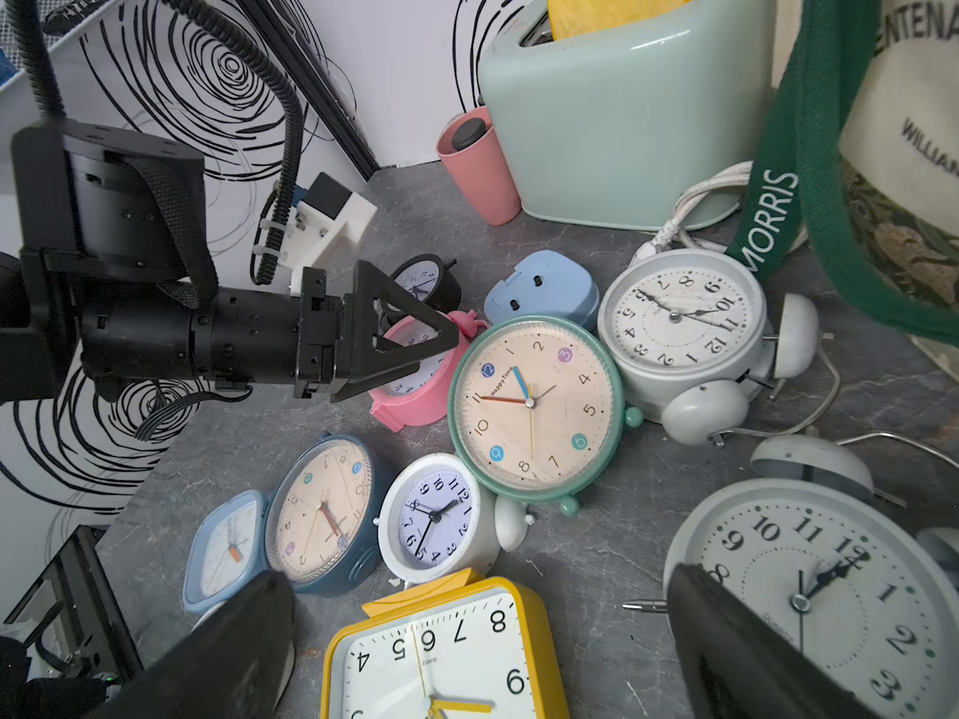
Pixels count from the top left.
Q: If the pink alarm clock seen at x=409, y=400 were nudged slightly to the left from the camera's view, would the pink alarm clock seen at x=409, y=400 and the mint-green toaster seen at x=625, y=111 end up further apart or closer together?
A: Further apart.
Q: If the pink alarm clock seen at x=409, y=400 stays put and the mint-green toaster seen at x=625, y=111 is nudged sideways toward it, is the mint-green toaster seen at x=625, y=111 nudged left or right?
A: Left.
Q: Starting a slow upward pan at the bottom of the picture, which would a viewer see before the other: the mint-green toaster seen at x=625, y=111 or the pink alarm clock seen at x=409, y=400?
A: The pink alarm clock.
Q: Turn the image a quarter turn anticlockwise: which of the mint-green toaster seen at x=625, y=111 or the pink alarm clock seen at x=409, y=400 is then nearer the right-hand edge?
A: The pink alarm clock.
